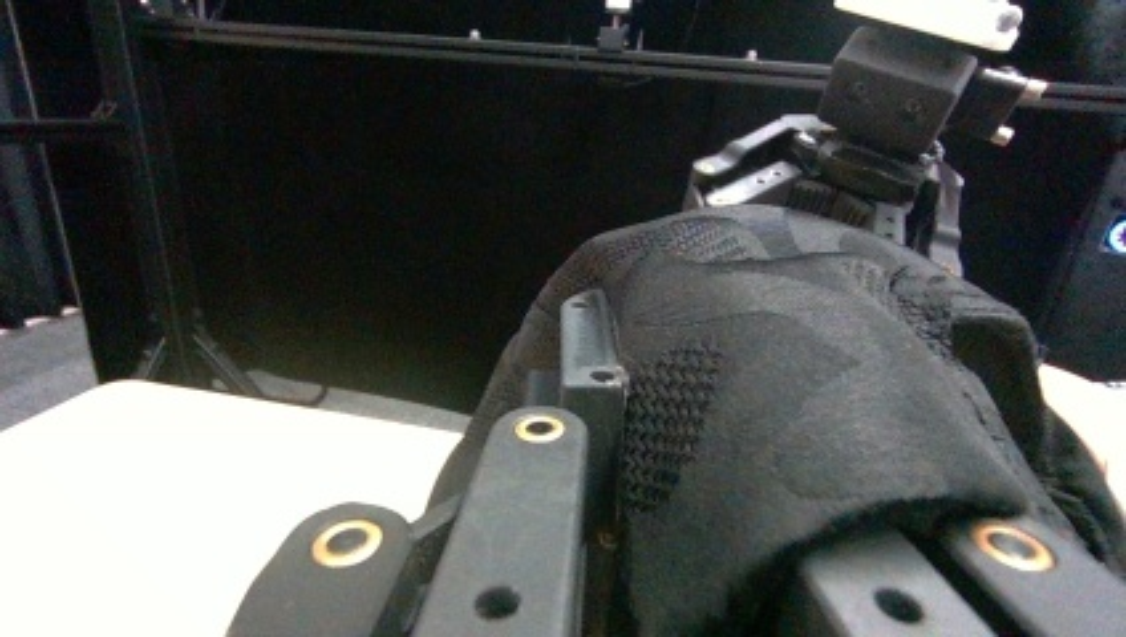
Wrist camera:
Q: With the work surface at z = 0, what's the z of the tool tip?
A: To bring its tips level with the work surface, the hand must descend 238 mm.
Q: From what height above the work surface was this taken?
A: The lens's height over the work surface is 283 mm.
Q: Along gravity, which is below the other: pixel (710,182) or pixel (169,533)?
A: The one that's lower is pixel (169,533).
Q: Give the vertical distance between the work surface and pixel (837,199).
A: Pixel (837,199) is 258 mm above the work surface.
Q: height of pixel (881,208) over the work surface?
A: Relative to the work surface, the height of pixel (881,208) is 258 mm.
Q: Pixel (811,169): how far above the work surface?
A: Relative to the work surface, the height of pixel (811,169) is 268 mm.
